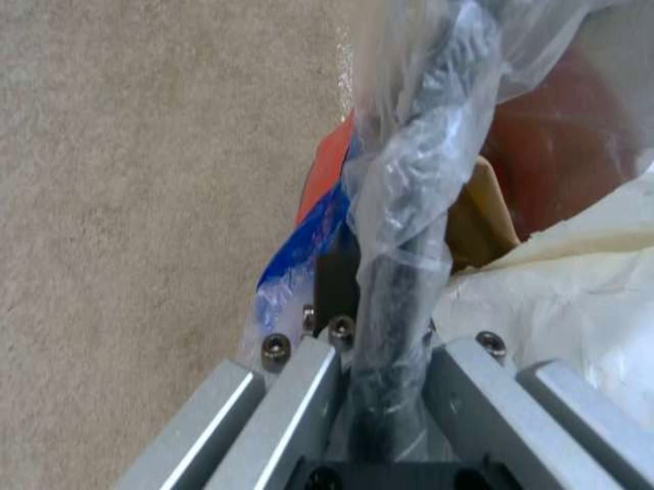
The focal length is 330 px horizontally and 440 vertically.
Q1. Which one is farther, camera-wise: the spot at 129,384 or the spot at 520,405?
A1. The spot at 129,384.

Q2. Checking: how far is the spot at 44,397 from my camera right now?
A2. Approx. 37.1 cm.

Q3. The spot at 316,131 is how far from the camera?
A3. Approx. 46.9 cm.

Q4. Which is at a greater distance from the camera, the spot at 54,262 or the spot at 142,28?
A4. The spot at 142,28.

Q5. What's the z-distance of the spot at 195,335 from the camera?
A5. Approx. 39.8 cm.

Q6. The spot at 44,397 from the spot at 316,131, distance?
A6. Approx. 40.4 cm.

